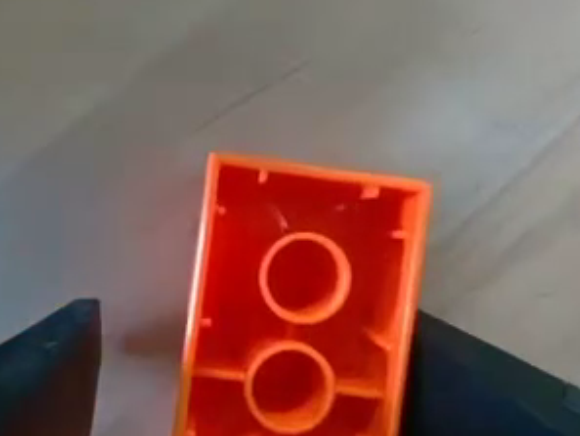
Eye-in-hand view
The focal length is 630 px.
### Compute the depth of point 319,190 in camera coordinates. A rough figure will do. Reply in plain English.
The estimated depth of point 319,190 from the camera is 9cm.

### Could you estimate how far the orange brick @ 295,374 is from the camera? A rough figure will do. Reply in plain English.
In this image, the depth of the orange brick @ 295,374 is roughly 9cm.

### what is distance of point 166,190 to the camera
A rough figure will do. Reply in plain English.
From the lens, point 166,190 is about 11cm away.

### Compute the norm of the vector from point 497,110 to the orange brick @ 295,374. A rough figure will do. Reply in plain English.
The straight-line distance between point 497,110 and the orange brick @ 295,374 is 6cm.

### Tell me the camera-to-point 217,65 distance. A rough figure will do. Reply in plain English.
The distance between the lens and point 217,65 is 11cm.

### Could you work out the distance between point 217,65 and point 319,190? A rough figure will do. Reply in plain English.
distance from point 217,65 to point 319,190 is roughly 3cm

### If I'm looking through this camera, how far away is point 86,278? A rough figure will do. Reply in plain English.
The camera sees point 86,278 at a depth of 11cm.

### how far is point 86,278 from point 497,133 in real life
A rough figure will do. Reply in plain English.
From point 497,133 to point 86,278 it is 8cm.

